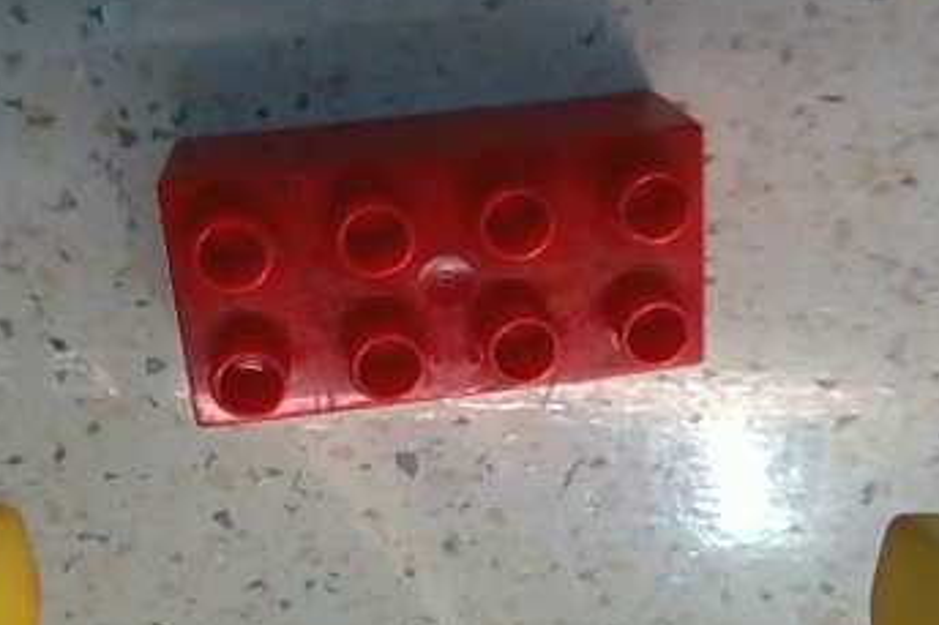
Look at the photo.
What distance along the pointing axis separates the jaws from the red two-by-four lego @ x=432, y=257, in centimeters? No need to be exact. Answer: Roughly 4 cm
